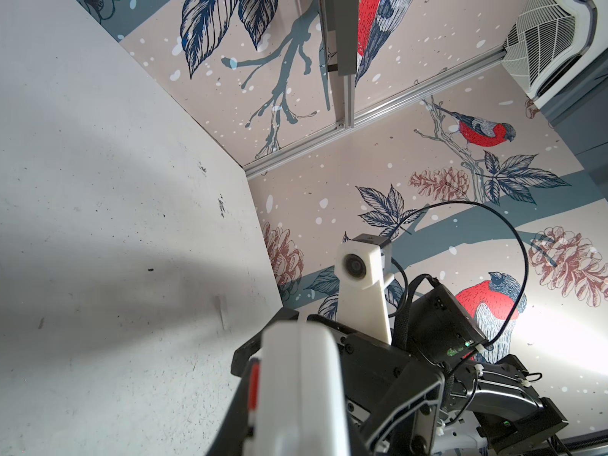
How do the surface at (x=35, y=429) and the surface at (x=166, y=65) compare, which is closer to the camera?
=> the surface at (x=35, y=429)
How far back from the lens is the surface at (x=587, y=277), in millimetres?
=> 736 millimeters
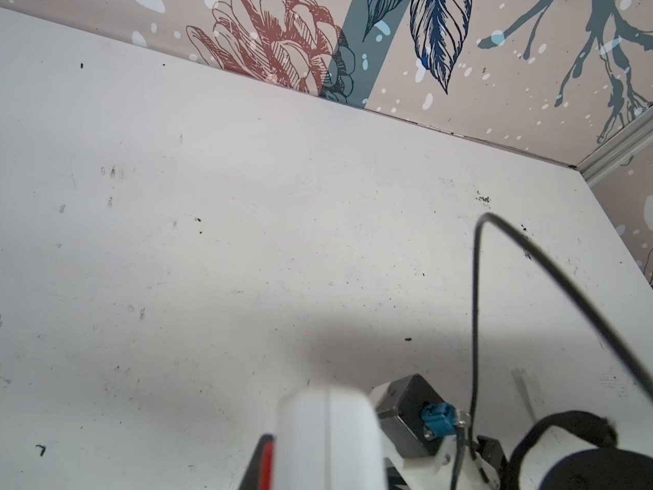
How do the surface at (x=103, y=55) and the surface at (x=46, y=320) compare, which is closer to the camera?
=> the surface at (x=46, y=320)
How far back from the lens is the surface at (x=488, y=28), in millimetres?
=> 567 millimeters
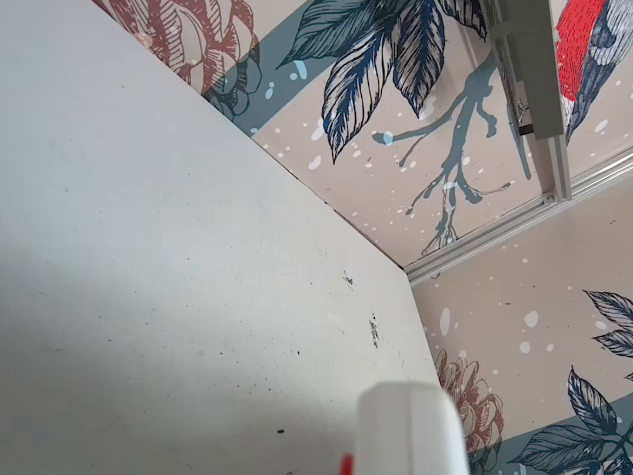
How do the surface at (x=240, y=363) and the surface at (x=510, y=186) compare, which is closer to the camera?
=> the surface at (x=240, y=363)
How far back from the lens is the surface at (x=361, y=119), in millimetres?
=> 651 millimeters
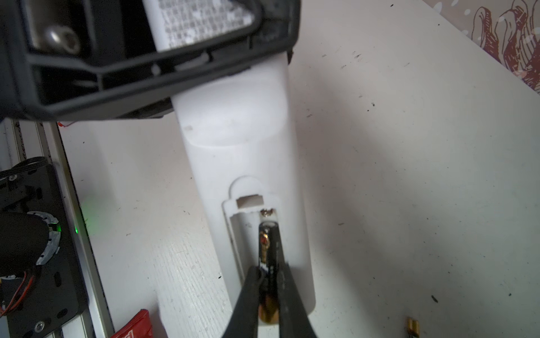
How do the surface at (x=274, y=11) and the surface at (x=407, y=22) compare, which is closer to the camera?
=> the surface at (x=274, y=11)
How far back from the lens is the surface at (x=99, y=215), in millimetres?
=> 251 millimeters
